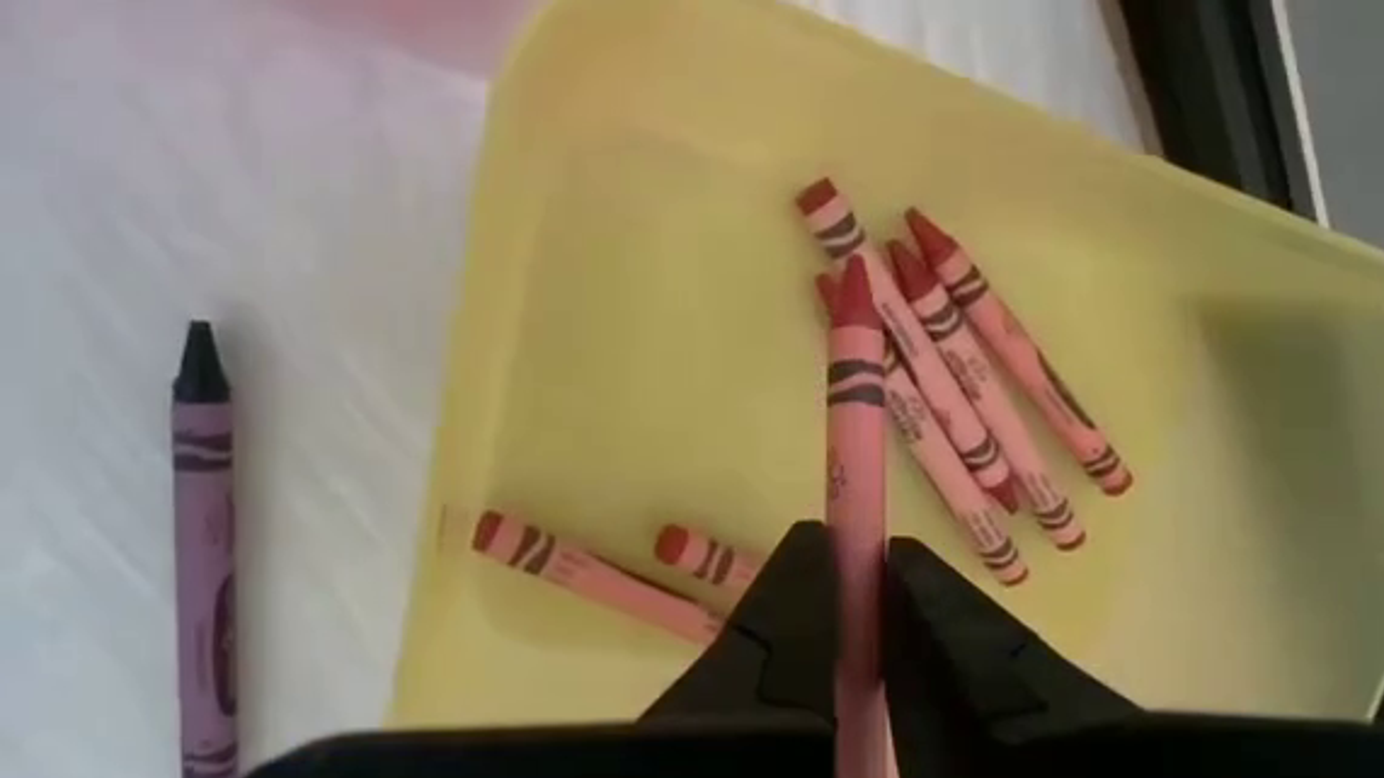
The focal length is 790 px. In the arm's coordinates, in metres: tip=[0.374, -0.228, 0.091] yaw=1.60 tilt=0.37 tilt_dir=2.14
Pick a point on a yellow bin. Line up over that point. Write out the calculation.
Yellow bin: at (655, 316)
Spot straight below the gripper: (737, 476)
Offset right in the picture ~ -0.018 m
Offset up in the picture ~ 0.034 m
Picture right, in the arm's axes = (cos(yaw), sin(yaw)) = (cos(1.60), sin(1.60)) = (-0.029, 1.000)
Picture up, in the arm's axes = (-sin(yaw), cos(yaw)) = (-1.000, -0.029)
Move = offset right * picture right + offset up * picture up = -0.018 * (-0.029, 1.000) + 0.034 * (-1.000, -0.029) = (-0.033, -0.019) m
Goal = tip + move = (0.374, -0.228) + (-0.033, -0.019) = (0.341, -0.247) m
Distance to move = sqrt((-0.033)**2 + (-0.019)**2) = 0.038 m
Lined up before moving (within 0.02 m)? 0.038 >= 0.02, so no
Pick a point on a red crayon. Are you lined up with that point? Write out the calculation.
Red crayon: at (847, 415)
Spot straight below the gripper: (737, 476)
Offset right in the picture ~ -0.002 m
Offset up in the picture ~ 0.022 m
Picture right, in the arm's axes = (cos(yaw), sin(yaw)) = (cos(1.60), sin(1.60)) = (-0.029, 1.000)
Picture up, in the arm's axes = (-sin(yaw), cos(yaw)) = (-1.000, -0.029)
Move = offset right * picture right + offset up * picture up = -0.002 * (-0.029, 1.000) + 0.022 * (-1.000, -0.029) = (-0.022, -0.003) m
Goal = tip + move = (0.374, -0.228) + (-0.022, -0.003) = (0.352, -0.231) m
Distance to move = sqrt((-0.022)**2 + (-0.003)**2) = 0.022 m
Lined up (within 0.02 m)? 0.022 >= 0.02, so no
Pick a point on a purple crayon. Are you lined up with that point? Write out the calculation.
Purple crayon: at (204, 570)
Spot straight below the gripper: (737, 476)
Offset right in the picture ~ -0.095 m
Offset up in the picture ~ -0.007 m
Picture right, in the arm's axes = (cos(yaw), sin(yaw)) = (cos(1.60), sin(1.60)) = (-0.029, 1.000)
Picture up, in the arm's axes = (-sin(yaw), cos(yaw)) = (-1.000, -0.029)
Move = offset right * picture right + offset up * picture up = -0.095 * (-0.029, 1.000) + (-0.007) * (-1.000, -0.029) = (0.010, -0.095) m
Goal = tip + move = (0.374, -0.228) + (0.010, -0.095) = (0.384, -0.323) m
Distance to move = sqrt(0.010**2 + (-0.095)**2) = 0.096 m
Lined up (within 0.02 m)? 0.096 >= 0.02, so no
